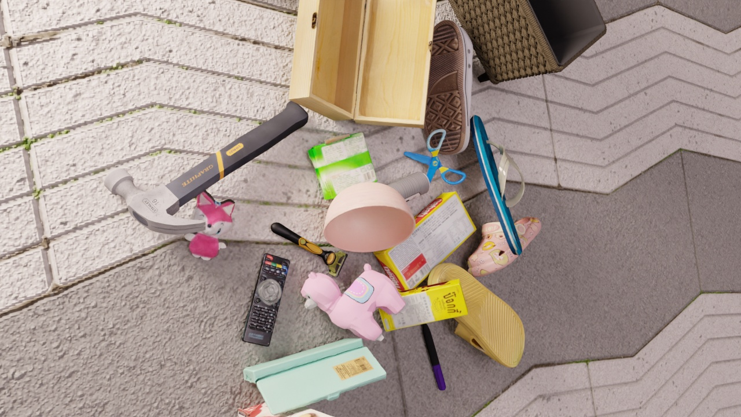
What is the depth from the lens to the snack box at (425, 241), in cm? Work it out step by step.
Opposite edges: (388, 276), (465, 207)
Real size across the view ≈ 19.3 cm
Size in the image = √((465 − 388)² + (276 − 207)²) = 103 px
Focal length ≈ 530 px
Distance = focal length × real size / size in the image = 530 × 19.3 / 103 = 99.3 cm
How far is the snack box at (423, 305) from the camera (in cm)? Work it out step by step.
Opposite edges: (380, 315), (464, 296)
Real size across the view ≈ 15.0 cm
Size in the image = √((464 − 380)² + (315 − 296)²) = 86 px
Distance = focal length × real size / size in the image = 530 × 15.0 / 86 = 92.4 cm
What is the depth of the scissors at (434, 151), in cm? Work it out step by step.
Opposite edges: (428, 135), (463, 181)
Real size across the view ≈ 10.8 cm
Size in the image = √((463 − 428)² + (181 − 135)²) = 58 px
Distance = focal length × real size / size in the image = 530 × 10.8 / 58 = 98.7 cm
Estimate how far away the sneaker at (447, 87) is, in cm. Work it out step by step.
Opposite edges: (451, 21), (445, 154)
Real size across the view ≈ 25.7 cm
Size in the image = √((451 − 445)² + (154 − 21)²) = 133 px
Distance = focal length × real size / size in the image = 530 × 25.7 / 133 = 102.4 cm
